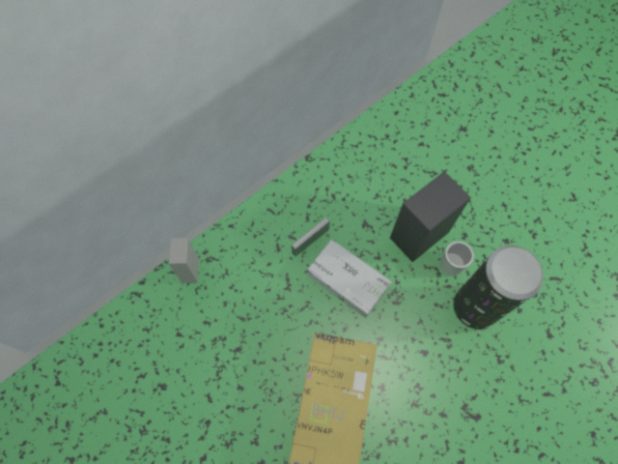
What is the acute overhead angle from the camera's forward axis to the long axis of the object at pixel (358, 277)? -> 54 deg
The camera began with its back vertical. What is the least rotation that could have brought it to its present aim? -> 68 deg
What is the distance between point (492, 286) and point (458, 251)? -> 14 cm
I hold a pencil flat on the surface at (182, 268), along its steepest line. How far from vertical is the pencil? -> 1 deg
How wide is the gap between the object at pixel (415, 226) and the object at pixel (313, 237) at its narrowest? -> 7 cm
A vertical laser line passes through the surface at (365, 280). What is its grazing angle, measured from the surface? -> 90 deg
